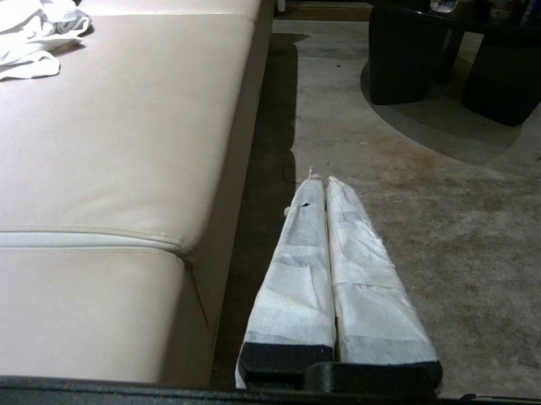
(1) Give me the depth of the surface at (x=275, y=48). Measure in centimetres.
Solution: About 181.0 centimetres
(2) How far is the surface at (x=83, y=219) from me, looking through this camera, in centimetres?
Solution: About 43.1 centimetres
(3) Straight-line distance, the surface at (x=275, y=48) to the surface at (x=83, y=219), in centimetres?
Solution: About 160.2 centimetres
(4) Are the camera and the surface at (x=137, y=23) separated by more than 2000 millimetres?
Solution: No
